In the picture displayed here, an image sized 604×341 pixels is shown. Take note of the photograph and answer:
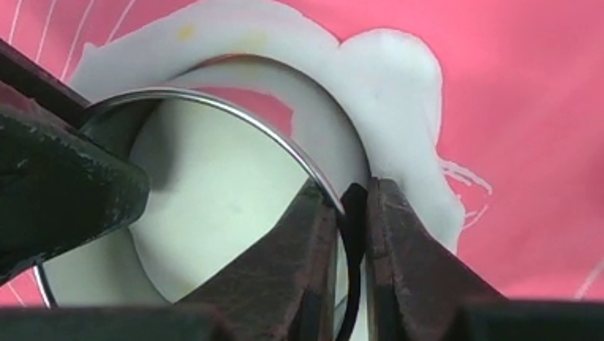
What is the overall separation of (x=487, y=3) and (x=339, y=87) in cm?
4.2

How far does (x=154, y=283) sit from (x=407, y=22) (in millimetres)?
92

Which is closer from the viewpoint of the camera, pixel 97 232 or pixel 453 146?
pixel 97 232

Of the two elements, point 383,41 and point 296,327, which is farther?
point 383,41

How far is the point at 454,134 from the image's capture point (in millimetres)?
175

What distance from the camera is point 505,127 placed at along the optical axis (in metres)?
0.171

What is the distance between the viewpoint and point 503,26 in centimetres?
16.1

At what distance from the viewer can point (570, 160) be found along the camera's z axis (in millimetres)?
169

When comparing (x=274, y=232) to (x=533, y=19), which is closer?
(x=274, y=232)

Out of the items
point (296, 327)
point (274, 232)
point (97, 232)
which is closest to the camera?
point (296, 327)

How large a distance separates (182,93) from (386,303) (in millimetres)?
84

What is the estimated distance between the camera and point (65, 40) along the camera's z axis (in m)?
0.198

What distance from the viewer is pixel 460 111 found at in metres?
0.172

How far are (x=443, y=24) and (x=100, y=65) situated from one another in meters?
0.083

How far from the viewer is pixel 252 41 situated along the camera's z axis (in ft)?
0.540

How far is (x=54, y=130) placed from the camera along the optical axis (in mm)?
124

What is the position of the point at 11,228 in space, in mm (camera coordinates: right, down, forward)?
(-52, 10, 131)

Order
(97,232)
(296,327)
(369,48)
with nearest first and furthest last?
(296,327) < (97,232) < (369,48)

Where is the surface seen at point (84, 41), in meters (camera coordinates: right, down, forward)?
(-0.061, -0.036, 0.196)

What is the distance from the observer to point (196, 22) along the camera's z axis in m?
0.165

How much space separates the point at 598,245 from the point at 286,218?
101 millimetres

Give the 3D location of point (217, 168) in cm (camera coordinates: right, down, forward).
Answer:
(-1.9, -0.1, 16.4)
